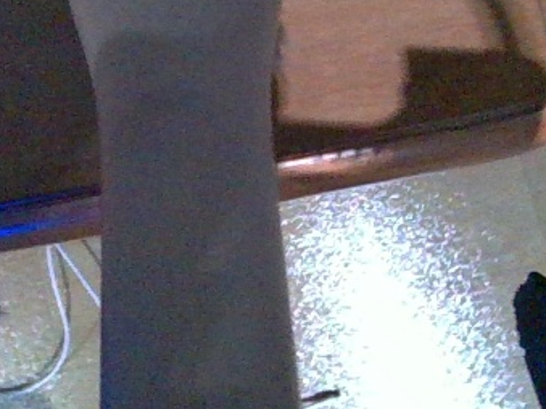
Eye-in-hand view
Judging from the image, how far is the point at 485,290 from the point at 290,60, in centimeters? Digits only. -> 57.6
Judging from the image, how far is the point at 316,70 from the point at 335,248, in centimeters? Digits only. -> 51.9
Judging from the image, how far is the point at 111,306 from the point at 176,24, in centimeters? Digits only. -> 4.1
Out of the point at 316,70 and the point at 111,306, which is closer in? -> point at 111,306
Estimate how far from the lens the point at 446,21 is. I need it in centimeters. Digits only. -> 16.1
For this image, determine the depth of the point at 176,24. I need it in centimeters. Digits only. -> 9.1
